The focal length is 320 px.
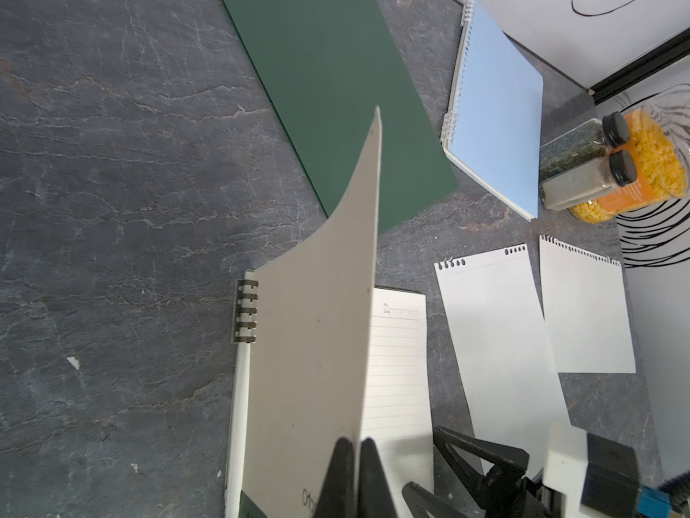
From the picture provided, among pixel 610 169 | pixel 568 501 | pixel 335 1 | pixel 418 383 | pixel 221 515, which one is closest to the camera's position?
pixel 568 501

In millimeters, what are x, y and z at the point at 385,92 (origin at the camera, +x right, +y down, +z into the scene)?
(47, -175, 366)

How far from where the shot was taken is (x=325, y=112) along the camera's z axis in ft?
1.05

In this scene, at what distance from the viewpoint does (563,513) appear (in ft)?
0.62

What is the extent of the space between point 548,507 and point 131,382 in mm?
307

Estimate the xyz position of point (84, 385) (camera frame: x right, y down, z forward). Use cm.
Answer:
(-15.5, 7.1, 19.7)

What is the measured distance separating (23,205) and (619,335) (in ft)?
2.44

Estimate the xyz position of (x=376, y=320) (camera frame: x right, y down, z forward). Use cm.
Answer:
(3.1, 5.4, 30.2)

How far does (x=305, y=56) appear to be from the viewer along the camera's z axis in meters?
0.32

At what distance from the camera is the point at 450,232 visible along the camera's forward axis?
0.38m

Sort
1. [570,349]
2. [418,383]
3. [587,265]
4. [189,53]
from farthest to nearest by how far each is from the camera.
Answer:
[587,265] → [570,349] → [418,383] → [189,53]

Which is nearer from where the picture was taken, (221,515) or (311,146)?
(221,515)

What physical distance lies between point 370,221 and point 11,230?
0.23 metres

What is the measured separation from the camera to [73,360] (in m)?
0.20

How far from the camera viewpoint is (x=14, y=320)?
0.621 ft

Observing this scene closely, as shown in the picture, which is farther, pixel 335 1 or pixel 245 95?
pixel 335 1

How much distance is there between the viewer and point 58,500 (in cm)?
18.2

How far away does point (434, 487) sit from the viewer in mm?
297

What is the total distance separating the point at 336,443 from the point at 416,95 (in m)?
0.39

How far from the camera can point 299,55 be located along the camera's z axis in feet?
1.04

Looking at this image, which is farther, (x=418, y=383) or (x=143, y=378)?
(x=418, y=383)

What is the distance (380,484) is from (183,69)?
0.30m

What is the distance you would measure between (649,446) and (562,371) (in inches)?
10.35
